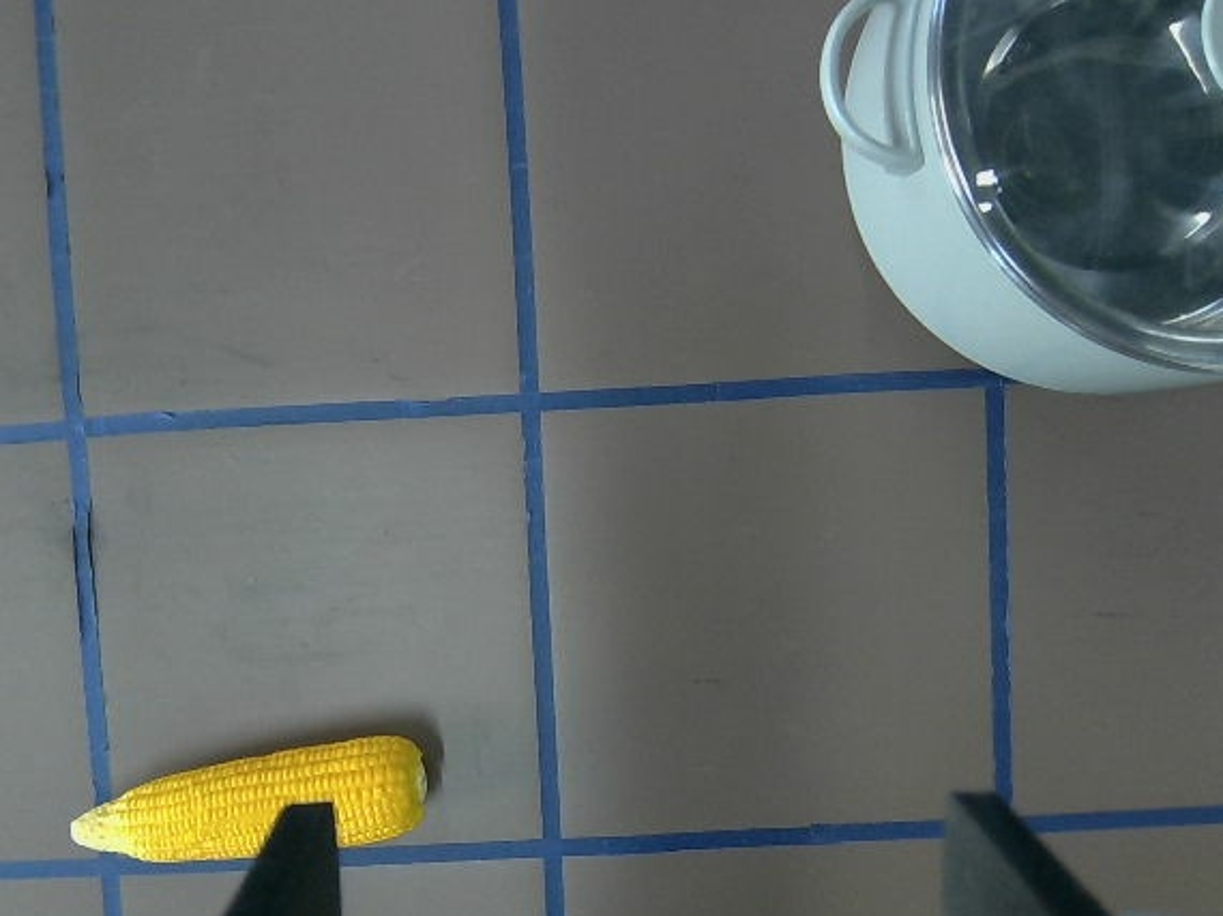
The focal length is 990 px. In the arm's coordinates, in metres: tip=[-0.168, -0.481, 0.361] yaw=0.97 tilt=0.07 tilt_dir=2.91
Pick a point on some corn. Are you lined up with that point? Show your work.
Corn: pixel (213, 814)
Where the gripper would land: (596, 544)
Gap right in the image ≈ -0.191 m
Gap up in the image ≈ -0.127 m
Image right, in the arm's axes = (cos(yaw), sin(yaw)) = (cos(0.97), sin(0.97)) = (0.565, 0.825)
Image up, in the arm's axes = (-sin(yaw), cos(yaw)) = (-0.825, 0.565)
Move = gap right × image right + gap up × image up = -0.191 × (0.565, 0.825) + (-0.127) × (-0.825, 0.565) = (-0.003, -0.229) m
Target = tip + move = (-0.168, -0.481) + (-0.003, -0.229) = (-0.171, -0.710) m
Distance to move = √((-0.003)² + (-0.229)²) = 0.229 m
Lined up (within 0.02 m)? 0.229 ≥ 0.02, so no
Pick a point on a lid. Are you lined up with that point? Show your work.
Lid: pixel (1080, 58)
Where the gripper would land: (596, 544)
Gap right in the image ≈ 0.226 m
Gap up in the image ≈ 0.229 m
Image right, in the arm's axes = (cos(yaw), sin(yaw)) = (cos(0.97), sin(0.97)) = (0.565, 0.825)
Image up, in the arm's axes = (-sin(yaw), cos(yaw)) = (-0.825, 0.565)
Move = gap right × image right + gap up × image up = 0.226 × (0.565, 0.825) + 0.229 × (-0.825, 0.565) = (-0.061, 0.316) m
Target = tip + move = (-0.168, -0.481) + (-0.061, 0.316) = (-0.229, -0.165) m
Distance to move = √((-0.061)² + 0.316²) = 0.322 m
Lined up (within 0.02 m)? 0.322 ≥ 0.02, so no
